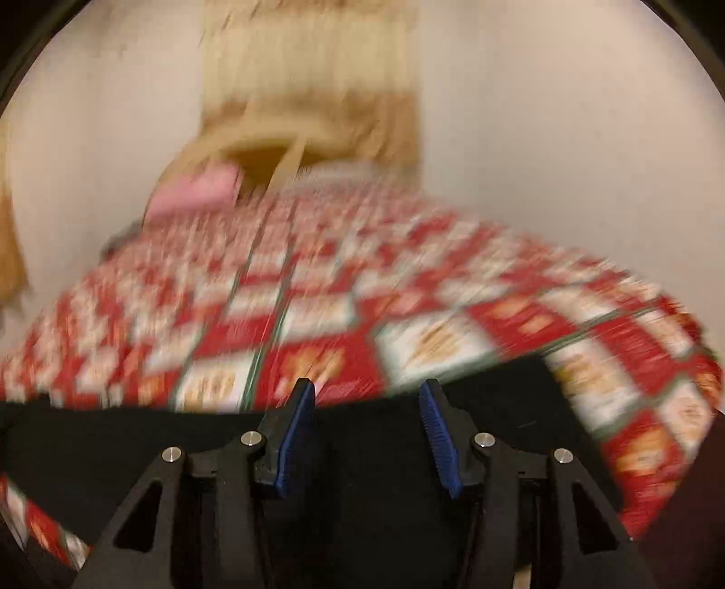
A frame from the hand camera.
point <502, 180> behind point <224, 208> (depth) (m): 0.49
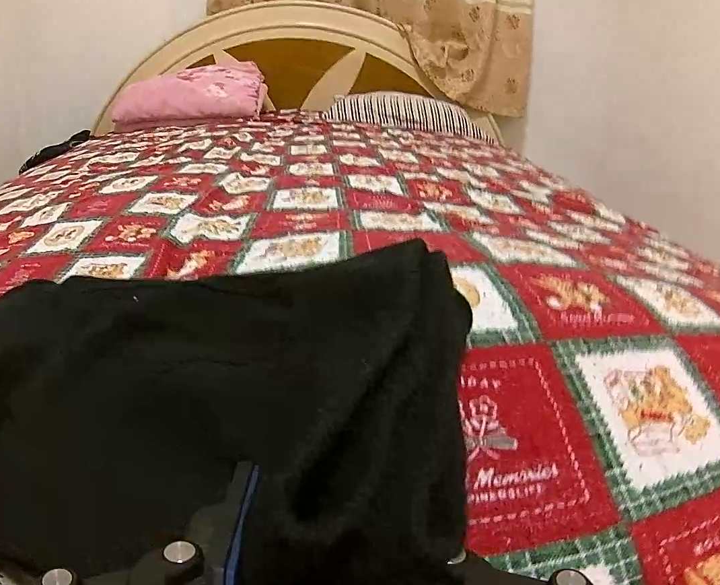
point <411, 70> behind point <609, 468> (depth) (m): 1.54
